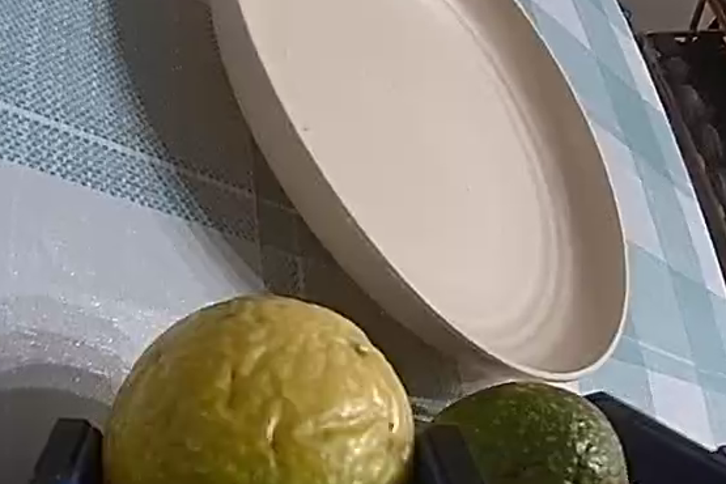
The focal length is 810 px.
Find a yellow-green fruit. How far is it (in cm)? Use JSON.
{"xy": [260, 437], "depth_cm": 9.9}
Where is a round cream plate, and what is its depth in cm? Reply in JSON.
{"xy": [398, 88], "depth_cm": 26.1}
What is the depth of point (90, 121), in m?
0.171
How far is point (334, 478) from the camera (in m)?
0.100
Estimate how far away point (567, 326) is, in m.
0.261
